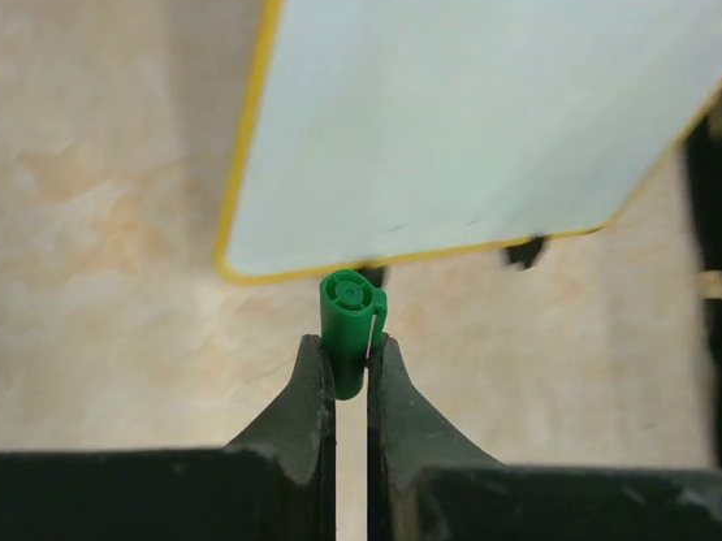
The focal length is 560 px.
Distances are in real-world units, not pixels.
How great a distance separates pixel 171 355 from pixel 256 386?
53 millimetres

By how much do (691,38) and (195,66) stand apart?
0.291 meters

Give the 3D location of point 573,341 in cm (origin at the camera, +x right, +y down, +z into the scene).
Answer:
(17.9, 6.0, 47.6)

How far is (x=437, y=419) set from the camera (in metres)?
0.096

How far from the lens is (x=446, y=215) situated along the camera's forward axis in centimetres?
34.7

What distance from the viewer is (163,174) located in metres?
0.313

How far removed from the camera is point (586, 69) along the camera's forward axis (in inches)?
11.91

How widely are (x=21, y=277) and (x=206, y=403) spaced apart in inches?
4.45

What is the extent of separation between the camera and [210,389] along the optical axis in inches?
12.22

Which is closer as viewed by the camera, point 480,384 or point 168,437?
point 168,437

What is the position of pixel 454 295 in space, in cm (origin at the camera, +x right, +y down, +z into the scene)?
(6.8, 1.9, 41.4)

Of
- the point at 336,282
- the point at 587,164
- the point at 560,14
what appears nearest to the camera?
the point at 336,282

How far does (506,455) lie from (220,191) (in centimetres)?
28.1

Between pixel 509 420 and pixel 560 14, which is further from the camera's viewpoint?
pixel 509 420

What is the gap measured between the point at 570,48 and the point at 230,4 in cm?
20.6

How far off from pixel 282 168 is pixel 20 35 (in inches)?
6.35

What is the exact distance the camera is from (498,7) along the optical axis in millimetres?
243

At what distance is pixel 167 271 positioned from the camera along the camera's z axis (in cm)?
30.7

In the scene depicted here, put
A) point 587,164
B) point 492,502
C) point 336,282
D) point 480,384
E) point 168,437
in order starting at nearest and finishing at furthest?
point 492,502, point 336,282, point 168,437, point 587,164, point 480,384

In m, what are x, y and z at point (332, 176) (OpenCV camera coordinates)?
(-0.014, -0.046, 0.273)

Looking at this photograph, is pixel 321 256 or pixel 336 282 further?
pixel 321 256

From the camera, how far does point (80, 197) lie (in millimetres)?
289

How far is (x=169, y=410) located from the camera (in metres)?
0.298
